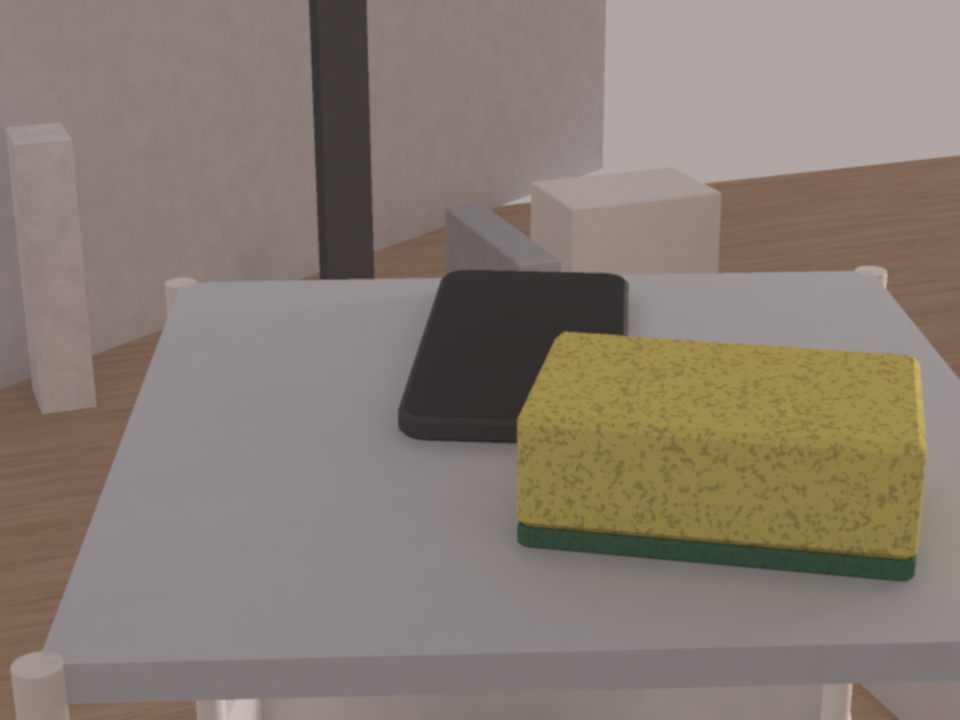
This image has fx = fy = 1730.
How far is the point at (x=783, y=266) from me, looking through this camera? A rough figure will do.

About 5.3 m.

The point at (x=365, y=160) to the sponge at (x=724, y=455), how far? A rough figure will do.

Estimated: 2.3 m.

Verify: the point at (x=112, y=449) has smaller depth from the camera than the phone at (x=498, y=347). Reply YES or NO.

NO

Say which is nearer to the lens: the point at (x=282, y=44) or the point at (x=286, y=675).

The point at (x=286, y=675).

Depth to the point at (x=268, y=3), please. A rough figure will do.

Its depth is about 4.8 m.

